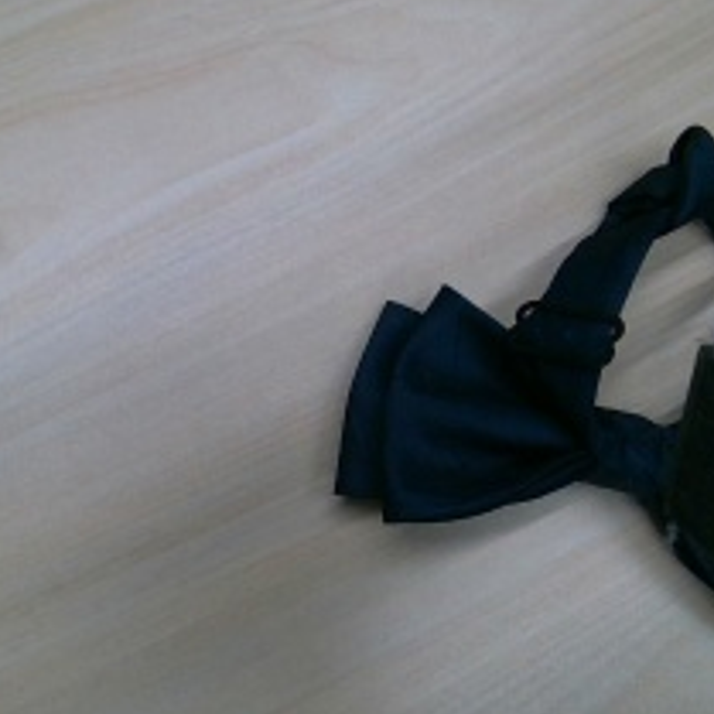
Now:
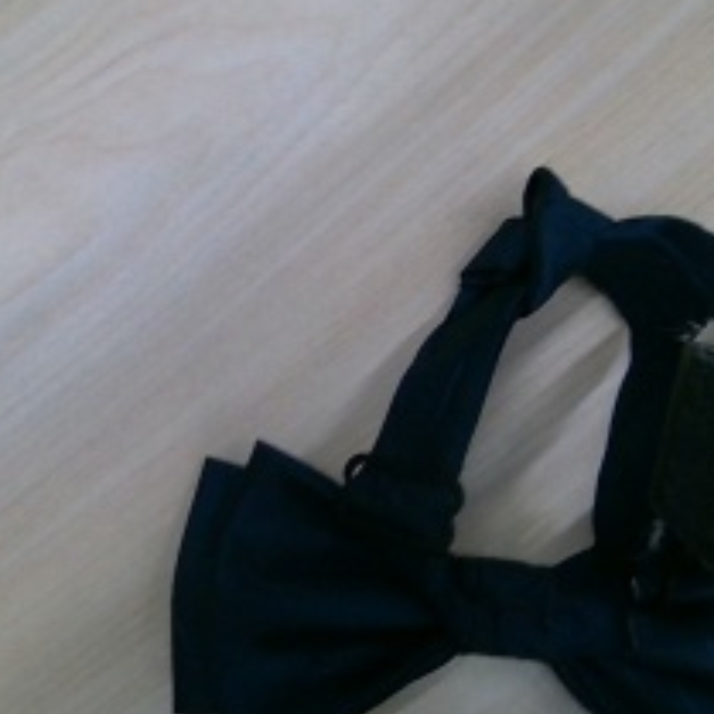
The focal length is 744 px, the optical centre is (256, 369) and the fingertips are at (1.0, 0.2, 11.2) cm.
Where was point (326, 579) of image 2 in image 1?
[486, 397]
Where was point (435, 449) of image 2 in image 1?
[591, 308]
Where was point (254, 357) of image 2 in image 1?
[435, 235]
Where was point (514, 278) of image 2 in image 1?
[661, 203]
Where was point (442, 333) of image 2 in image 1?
[593, 239]
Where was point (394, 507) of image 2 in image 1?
[562, 337]
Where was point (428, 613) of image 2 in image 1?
[569, 434]
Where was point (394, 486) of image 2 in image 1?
[563, 322]
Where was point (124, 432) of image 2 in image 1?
[319, 272]
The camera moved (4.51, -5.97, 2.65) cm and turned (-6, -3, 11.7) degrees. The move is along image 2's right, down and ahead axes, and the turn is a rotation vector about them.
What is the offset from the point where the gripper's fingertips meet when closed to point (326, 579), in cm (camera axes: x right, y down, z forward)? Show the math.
Match in image 1: (486, 397)
Lens distortion: small
Corrected for the turn = (486, 397) rotated by (6, 3, -11.7) degrees = (523, 267)
Disparity in y = 267 - 579 = -312 px
Pixels from centre = 267 - 369 = -102 px
Depth = (focal length × move down - pixels from centre × move ahead) / disparity = (744 × (-5.97) - (-102) × 2.65) / (-312) = (-4441.68 - (-270.3)) / (-312) = -4171.38 / (-312) = 13.4 cm
Right of the camera = (x - centre x) × depth / focal length = (326 - 256) × 13.4 / 744 = 1.3 cm
Down from the camera = (y - centre y) × depth / focal length = (579 - 369) × 13.4 / 744 = 3.8 cm
From the fingertips = (right, down, depth) - fingertips = (1.3, 3.8, 13.4) - (1.0, 0.2, 11.2) = (0.3, 3.6, 2.2) cm
Is that point where the fingertips would close? no
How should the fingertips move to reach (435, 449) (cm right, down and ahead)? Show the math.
Match in image 1: (591, 308)
Lens distortion: small
Corrected for the turn = (591, 308) rotated by (6, 3, -11.7) degrees = (617, 152)
Disparity in y = 152 - 449 = -297 px
Pixels from centre = 152 - 369 = -217 px
Depth = (focal length × move down - pixels from centre × move ahead) / disparity = (744 × (-5.97) - (-217) × 2.65) / (-297) = (-4441.68 - (-575.05)) / (-297) = -3866.63 / (-297) = 13.0 cm
Right of the camera = (x - centre x) × depth / focal length = (435 - 256) × 13.0 / 744 = 3.1 cm
Down from the camera = (y - centre y) × depth / focal length = (449 - 369) × 13.0 / 744 = 1.4 cm
From the fingertips = (right, down, depth) - fingertips = (3.1, 1.4, 13.0) - (1.0, 0.2, 11.2) = (2.1, 1.2, 1.8) cm
Is that point where the fingertips would close? maybe
